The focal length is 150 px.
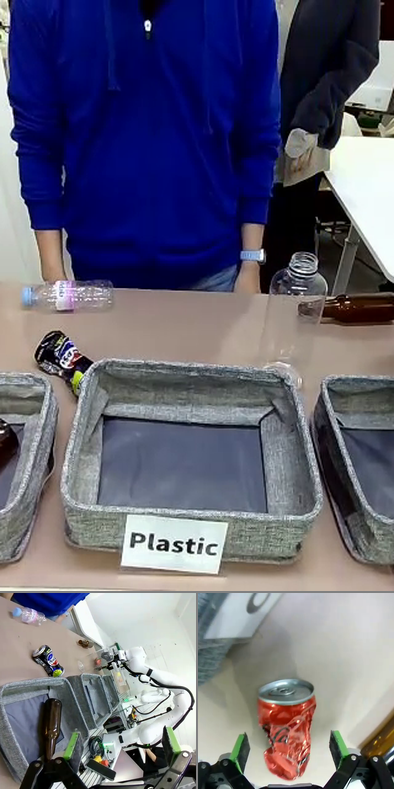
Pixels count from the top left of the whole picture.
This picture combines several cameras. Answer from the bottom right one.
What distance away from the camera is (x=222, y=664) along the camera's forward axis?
0.441 ft

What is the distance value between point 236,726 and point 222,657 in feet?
0.338

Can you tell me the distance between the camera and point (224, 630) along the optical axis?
0.233 ft

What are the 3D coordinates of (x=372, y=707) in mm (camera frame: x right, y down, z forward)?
(107, 23, 189)

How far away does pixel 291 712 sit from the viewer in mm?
111

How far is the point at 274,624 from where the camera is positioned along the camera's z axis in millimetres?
126

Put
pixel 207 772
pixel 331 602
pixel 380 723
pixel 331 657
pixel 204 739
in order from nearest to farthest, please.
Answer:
pixel 207 772, pixel 331 602, pixel 331 657, pixel 204 739, pixel 380 723

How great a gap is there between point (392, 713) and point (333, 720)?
109mm

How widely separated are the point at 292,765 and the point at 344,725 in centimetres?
9.1

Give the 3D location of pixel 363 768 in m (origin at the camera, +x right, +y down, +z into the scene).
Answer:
(0.049, 0.054, 0.088)

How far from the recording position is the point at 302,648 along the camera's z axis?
0.459ft

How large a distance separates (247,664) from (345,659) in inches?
4.01

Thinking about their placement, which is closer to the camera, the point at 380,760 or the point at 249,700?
the point at 380,760

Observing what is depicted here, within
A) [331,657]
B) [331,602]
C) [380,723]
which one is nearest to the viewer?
[331,602]

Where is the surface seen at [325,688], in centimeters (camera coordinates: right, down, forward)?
(3.3, -0.3, 16.4)

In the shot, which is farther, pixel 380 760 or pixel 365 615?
pixel 365 615

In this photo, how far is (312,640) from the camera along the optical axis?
13.8 cm

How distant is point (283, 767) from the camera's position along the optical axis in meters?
0.156

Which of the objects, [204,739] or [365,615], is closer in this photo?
[365,615]

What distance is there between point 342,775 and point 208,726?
6.65 inches

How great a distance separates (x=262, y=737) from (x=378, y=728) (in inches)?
7.14

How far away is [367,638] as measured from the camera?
143mm

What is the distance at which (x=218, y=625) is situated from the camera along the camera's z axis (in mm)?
62
